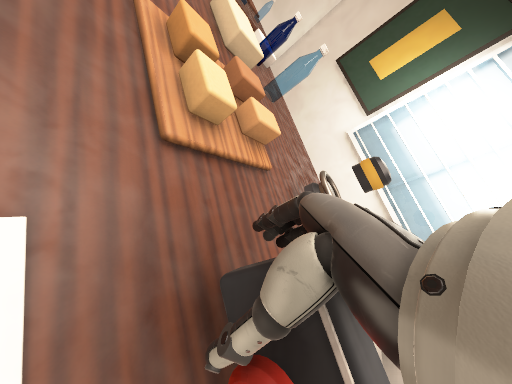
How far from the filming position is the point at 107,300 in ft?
0.446

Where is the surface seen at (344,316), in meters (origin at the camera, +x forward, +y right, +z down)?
(0.109, 0.051, 0.072)

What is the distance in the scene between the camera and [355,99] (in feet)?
7.865

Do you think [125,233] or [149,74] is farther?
[149,74]

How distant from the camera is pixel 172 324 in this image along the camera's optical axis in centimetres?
16.2

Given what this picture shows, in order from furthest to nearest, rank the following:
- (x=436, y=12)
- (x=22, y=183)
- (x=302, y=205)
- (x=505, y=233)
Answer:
(x=436, y=12) → (x=22, y=183) → (x=302, y=205) → (x=505, y=233)

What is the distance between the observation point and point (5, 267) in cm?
10.6

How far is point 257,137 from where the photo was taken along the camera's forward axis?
15.73 inches

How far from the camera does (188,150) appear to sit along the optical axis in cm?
26.4

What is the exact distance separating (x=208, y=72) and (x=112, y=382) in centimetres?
31.8

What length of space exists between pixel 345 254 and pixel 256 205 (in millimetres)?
285

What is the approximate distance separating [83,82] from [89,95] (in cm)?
1.5

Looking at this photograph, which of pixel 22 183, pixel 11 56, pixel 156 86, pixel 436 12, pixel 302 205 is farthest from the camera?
pixel 436 12

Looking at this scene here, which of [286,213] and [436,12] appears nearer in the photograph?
[286,213]

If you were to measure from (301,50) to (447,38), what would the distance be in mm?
1671

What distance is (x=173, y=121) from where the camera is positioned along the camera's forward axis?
0.781 feet

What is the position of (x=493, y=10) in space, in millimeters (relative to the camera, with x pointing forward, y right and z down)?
(1760, 2210, -1689)

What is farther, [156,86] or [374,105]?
[374,105]

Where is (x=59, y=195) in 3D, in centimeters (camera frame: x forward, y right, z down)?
(13.9, -14.4, 0.3)

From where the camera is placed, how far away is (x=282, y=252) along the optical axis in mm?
81

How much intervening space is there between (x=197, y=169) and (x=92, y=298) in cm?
17.2

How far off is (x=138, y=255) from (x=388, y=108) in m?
2.803

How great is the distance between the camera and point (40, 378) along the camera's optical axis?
0.336 feet
